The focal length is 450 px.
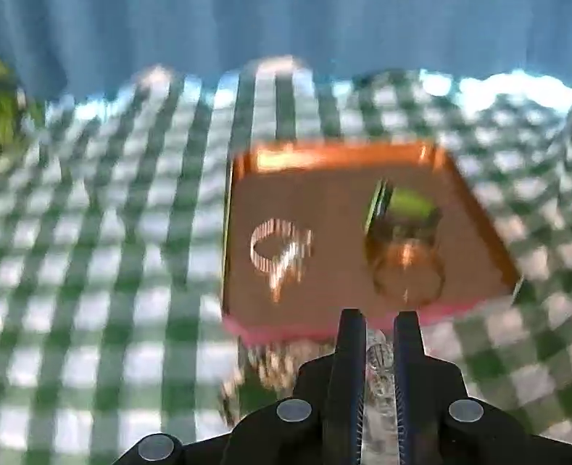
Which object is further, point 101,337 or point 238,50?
point 238,50

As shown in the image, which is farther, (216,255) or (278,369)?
(216,255)

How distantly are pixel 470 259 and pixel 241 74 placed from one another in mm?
478

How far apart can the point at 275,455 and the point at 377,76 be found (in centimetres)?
64.3

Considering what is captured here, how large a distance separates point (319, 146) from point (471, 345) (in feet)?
0.950

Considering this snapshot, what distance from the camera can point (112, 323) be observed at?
1.173ft

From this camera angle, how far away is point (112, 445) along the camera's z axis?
27.8cm

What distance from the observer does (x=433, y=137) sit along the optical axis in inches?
21.31

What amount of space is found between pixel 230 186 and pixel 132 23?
37.1 cm

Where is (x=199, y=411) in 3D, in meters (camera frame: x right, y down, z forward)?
(-0.065, 0.126, 0.296)

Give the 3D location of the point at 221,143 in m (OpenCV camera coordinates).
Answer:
(-0.083, -0.110, 0.551)

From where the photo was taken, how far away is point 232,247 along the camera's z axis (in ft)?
1.372

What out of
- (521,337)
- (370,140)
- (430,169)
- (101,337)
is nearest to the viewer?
(521,337)

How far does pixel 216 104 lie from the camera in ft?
2.086

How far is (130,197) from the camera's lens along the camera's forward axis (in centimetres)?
48.1

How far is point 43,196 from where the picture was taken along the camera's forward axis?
1.631 ft

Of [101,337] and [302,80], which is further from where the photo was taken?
[302,80]

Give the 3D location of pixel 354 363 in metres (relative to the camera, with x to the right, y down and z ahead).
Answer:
(0.015, 0.030, 0.097)

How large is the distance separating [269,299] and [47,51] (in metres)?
0.544

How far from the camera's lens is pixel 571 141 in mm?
518

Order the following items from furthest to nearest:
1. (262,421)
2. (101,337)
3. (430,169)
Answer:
(430,169), (101,337), (262,421)

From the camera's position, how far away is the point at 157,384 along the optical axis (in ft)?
1.028

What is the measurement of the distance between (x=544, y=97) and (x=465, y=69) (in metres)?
0.154
